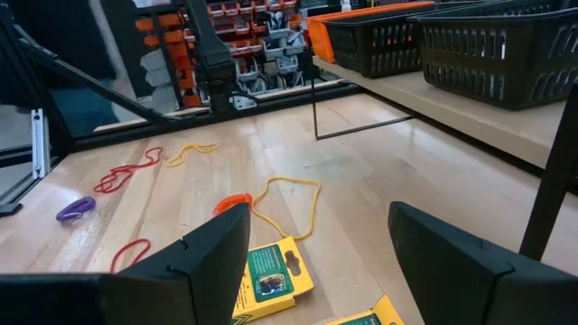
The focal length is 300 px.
If you had to move the green label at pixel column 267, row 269 by hand to line it up with the gripper, which sideways direction in the image would you move it?

right

If the gripper moves 740 mm forward, will its fingertips overshoot the orange tray at pixel column 316, row 26? Write 1 for yes and 0 for no.

1

In the image, should the orange tray at pixel column 316, row 26 move up or down to reach the green label?

down

